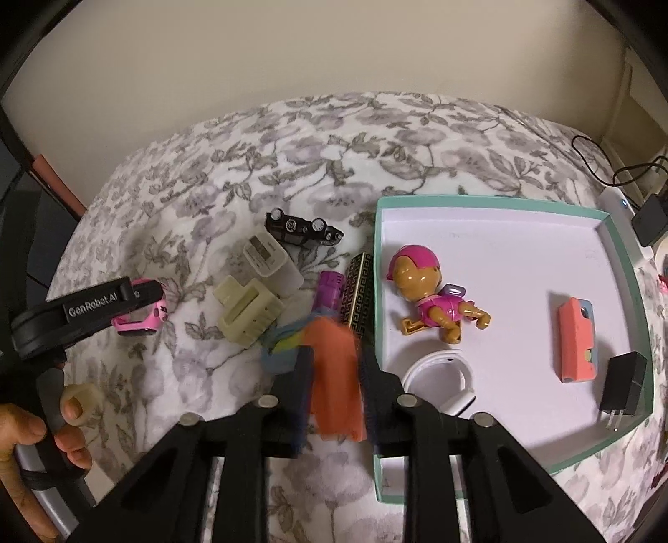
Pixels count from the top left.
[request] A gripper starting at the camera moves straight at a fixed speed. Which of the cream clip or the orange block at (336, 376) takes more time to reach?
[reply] The cream clip
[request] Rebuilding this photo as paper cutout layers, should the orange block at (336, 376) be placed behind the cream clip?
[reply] No
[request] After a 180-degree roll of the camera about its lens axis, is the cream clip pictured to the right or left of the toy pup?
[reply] Right
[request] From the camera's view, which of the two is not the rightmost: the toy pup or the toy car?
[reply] The toy car
